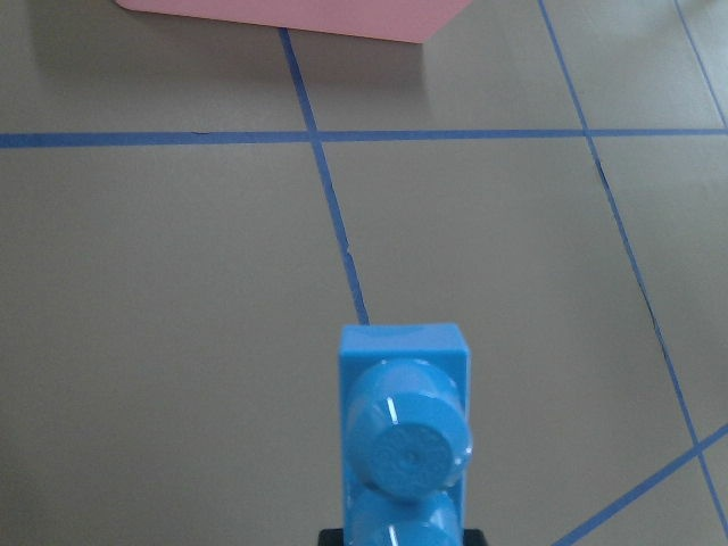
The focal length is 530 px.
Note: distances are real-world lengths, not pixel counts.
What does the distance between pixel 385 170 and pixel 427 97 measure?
109 mm

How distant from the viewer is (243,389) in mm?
366

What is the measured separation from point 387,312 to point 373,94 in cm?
20.9

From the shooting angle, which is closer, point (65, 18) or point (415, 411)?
point (415, 411)

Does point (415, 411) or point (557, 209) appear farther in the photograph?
point (557, 209)

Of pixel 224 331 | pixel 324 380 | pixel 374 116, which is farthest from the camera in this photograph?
pixel 374 116

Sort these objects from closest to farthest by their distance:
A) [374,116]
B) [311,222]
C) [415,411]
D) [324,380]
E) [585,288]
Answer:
1. [415,411]
2. [324,380]
3. [311,222]
4. [374,116]
5. [585,288]

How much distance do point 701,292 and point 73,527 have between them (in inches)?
29.51

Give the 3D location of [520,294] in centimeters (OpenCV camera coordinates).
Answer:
(15.6, 1.8, 53.0)

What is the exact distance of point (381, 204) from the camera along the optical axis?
47.1cm

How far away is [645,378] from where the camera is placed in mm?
598

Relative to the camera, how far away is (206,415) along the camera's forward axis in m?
0.349

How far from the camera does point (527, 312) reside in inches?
20.80

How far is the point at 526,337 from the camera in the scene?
51.9 centimetres

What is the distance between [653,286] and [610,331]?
11.8 centimetres

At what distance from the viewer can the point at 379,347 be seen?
14.1 cm

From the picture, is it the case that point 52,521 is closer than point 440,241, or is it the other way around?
point 52,521

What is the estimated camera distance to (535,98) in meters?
0.630

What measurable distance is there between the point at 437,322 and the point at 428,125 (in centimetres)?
19.9

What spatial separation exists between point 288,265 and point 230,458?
145mm

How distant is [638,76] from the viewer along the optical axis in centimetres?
77.6

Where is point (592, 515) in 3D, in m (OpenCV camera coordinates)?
(0.216, 0.227, 0.500)

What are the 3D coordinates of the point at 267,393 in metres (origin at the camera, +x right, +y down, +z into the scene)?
(-0.068, 0.083, 0.374)
